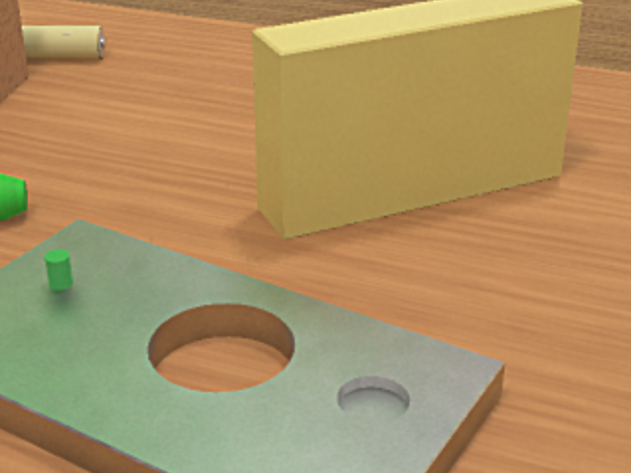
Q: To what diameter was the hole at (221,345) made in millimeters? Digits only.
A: 36
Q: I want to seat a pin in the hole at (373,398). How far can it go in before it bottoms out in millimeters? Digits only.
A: 3
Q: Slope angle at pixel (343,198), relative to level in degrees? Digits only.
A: 90
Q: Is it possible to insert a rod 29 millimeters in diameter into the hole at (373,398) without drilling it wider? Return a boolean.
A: False
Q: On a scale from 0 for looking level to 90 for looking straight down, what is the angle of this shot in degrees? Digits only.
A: 31
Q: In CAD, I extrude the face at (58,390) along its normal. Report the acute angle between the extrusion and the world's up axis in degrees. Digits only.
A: 0
